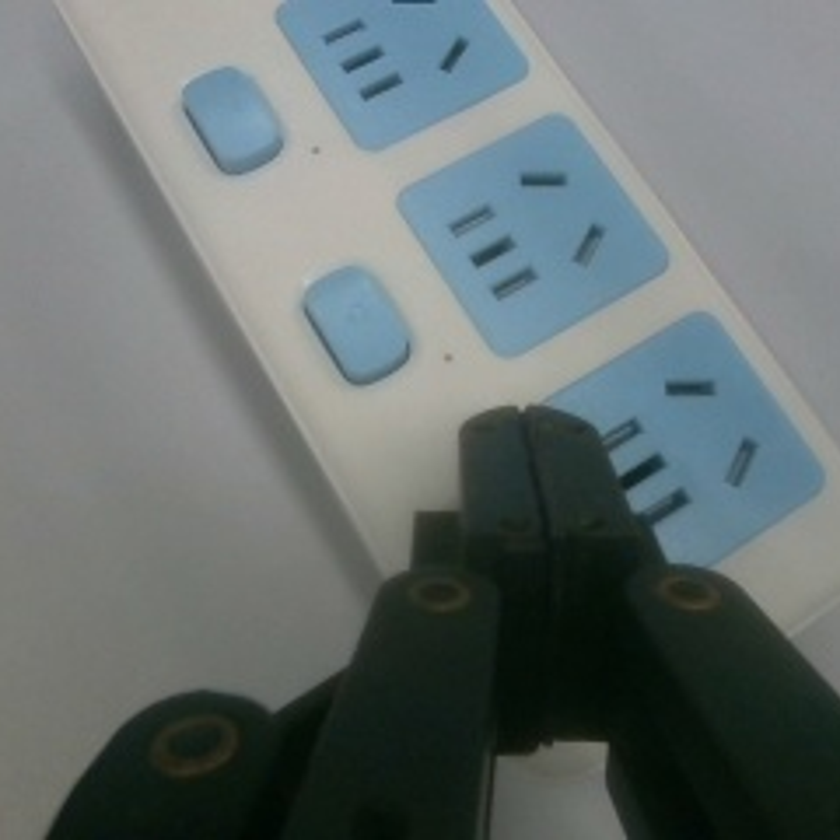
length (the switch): 1.9 cm
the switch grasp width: 1.3 cm
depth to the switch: 11.8 cm
